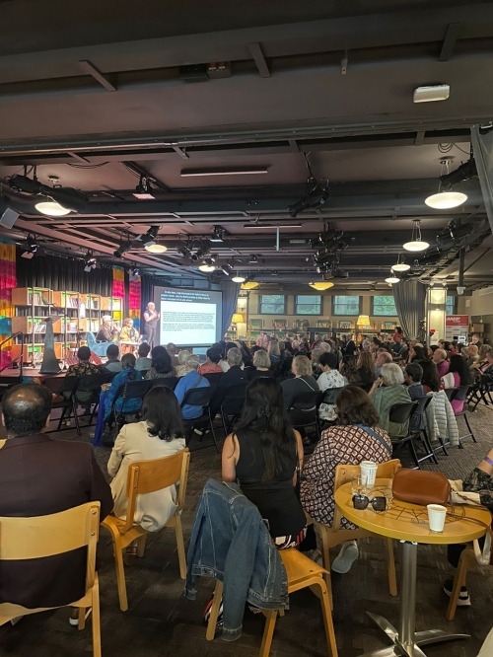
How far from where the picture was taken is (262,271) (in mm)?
15234

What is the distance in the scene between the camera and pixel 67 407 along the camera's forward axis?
22.4 feet

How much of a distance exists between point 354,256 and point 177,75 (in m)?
9.69

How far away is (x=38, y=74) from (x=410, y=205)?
4.65m

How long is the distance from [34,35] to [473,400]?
38.4ft

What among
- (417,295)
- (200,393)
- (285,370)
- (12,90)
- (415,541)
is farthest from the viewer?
(417,295)

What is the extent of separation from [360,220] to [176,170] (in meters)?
3.57

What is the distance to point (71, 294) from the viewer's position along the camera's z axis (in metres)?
11.7

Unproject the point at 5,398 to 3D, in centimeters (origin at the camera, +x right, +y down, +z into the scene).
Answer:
(-111, 32, 217)

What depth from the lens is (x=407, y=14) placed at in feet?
8.21

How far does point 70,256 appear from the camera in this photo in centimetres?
1147

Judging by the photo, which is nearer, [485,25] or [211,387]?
[485,25]

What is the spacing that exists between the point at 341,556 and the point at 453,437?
12.2 feet

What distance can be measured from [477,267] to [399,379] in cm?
880

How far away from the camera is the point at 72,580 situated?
6.34 feet

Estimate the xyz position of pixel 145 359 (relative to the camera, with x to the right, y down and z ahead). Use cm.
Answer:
(-151, 46, 702)

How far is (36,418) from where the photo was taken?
82.1 inches

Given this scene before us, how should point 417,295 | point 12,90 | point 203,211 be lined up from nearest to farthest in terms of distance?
1. point 12,90
2. point 203,211
3. point 417,295

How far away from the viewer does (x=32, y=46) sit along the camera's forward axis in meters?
2.89

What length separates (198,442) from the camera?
6387mm

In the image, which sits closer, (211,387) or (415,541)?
(415,541)

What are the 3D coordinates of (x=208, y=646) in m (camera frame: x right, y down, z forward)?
(-0.19, 1.59, 2.35)
